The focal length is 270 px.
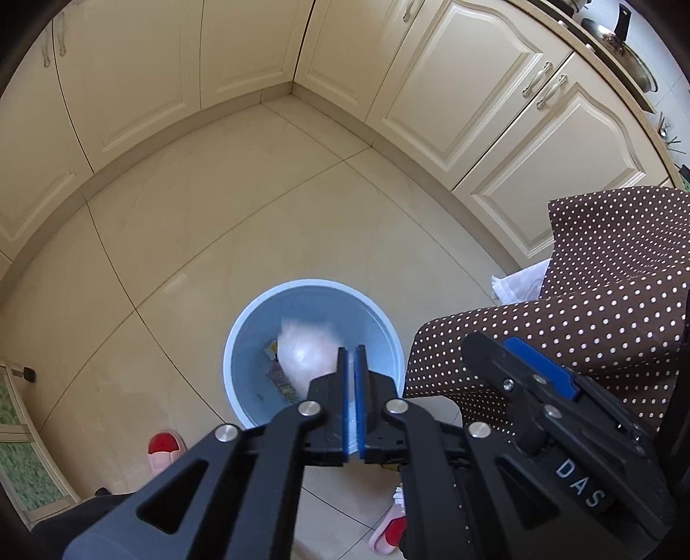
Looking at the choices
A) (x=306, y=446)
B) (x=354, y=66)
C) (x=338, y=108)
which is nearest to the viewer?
(x=306, y=446)

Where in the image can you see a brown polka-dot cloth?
[604,302]

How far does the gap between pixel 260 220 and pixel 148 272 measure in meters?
0.333

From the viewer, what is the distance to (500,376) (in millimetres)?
92

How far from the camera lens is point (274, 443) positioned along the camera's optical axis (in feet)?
0.198

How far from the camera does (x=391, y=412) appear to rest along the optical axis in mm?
75

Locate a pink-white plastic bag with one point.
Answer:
[306,353]

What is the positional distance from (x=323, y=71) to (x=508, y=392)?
1111mm

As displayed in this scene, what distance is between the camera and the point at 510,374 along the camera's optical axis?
0.282 feet

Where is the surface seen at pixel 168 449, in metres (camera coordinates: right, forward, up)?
(-0.373, 0.379, -0.336)

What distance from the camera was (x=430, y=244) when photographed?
0.815 m

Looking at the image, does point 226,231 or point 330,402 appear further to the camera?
point 226,231

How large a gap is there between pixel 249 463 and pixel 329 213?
728 millimetres

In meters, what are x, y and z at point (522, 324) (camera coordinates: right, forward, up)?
(0.159, 0.202, -0.033)

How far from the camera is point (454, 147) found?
701 millimetres

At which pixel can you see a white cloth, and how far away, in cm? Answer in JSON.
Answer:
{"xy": [522, 284], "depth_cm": 37.0}

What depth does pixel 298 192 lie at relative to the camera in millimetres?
736

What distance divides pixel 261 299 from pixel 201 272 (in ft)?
1.129

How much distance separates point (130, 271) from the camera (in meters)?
0.506

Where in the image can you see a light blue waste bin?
(259, 319)

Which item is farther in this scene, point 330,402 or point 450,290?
point 450,290
